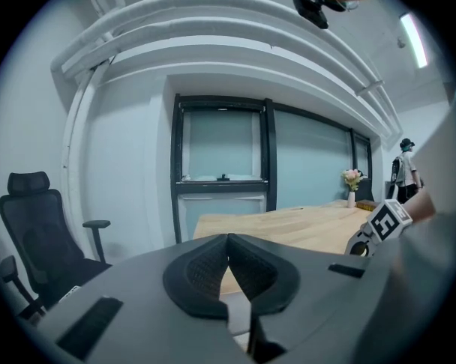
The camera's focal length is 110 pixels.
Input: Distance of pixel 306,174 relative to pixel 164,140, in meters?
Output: It comes to 1.483 meters.
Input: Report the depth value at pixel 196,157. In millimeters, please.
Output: Somewhere near 1030 millimeters.
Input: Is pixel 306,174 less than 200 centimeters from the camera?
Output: Yes.
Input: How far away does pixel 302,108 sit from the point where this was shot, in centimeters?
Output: Maybe 106.4 centimeters.
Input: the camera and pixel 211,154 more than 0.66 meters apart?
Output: Yes.
